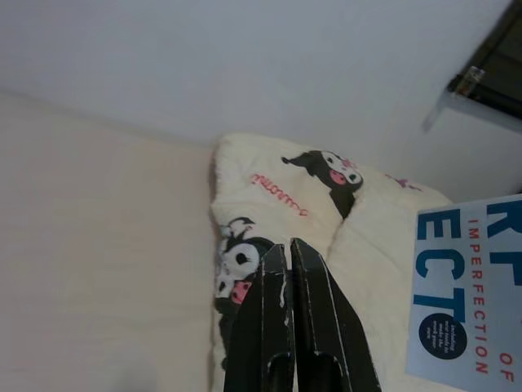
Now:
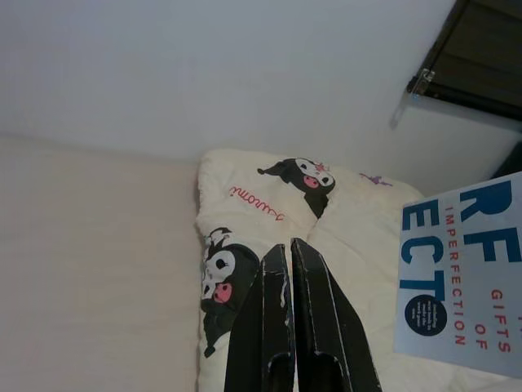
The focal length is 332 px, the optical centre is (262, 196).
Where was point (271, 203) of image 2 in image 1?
[294, 196]
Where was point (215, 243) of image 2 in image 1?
[236, 235]
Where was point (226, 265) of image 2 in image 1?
[248, 260]
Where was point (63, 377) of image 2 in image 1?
[49, 379]
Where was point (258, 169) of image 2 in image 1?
[282, 157]
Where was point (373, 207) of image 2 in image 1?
[404, 211]
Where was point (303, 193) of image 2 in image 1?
[329, 189]
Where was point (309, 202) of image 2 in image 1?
[335, 199]
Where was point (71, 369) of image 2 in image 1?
[60, 369]
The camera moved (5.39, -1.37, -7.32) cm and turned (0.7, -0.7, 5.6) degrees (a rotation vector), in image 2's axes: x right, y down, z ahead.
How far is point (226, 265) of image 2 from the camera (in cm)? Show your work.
Same point in image 1: (248, 260)
Lens distortion: small
Without the rotation = (248, 260) rotated by (-0.7, 0.7, -5.6) degrees = (259, 265)
Shift in x = 259 − 226 = 33 px
Pixels from centre = 259 − 262 = -3 px
Depth = (focal length × move right − pixels from centre × move ahead) ÷ shift = (332 × 5.39 − (-3) × (-7.32)) ÷ 33 = (1789.48 − 21.96) ÷ 33 = 1767.52 ÷ 33 = 53.6 cm
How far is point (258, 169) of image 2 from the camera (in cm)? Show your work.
Same point in image 1: (282, 157)
Lens distortion: small
Without the rotation = (282, 157) rotated by (-0.7, 0.7, -5.6) degrees = (282, 159)
Shift in x = 282 − 258 = 24 px
Pixels from centre = 282 − 262 = 20 px
Depth = (focal length × move right − pixels from centre × move ahead) ÷ shift = (332 × 5.39 − 20 × (-7.32)) ÷ 24 = (1789.48 − (-146.4)) ÷ 24 = 1935.88 ÷ 24 = 80.7 cm
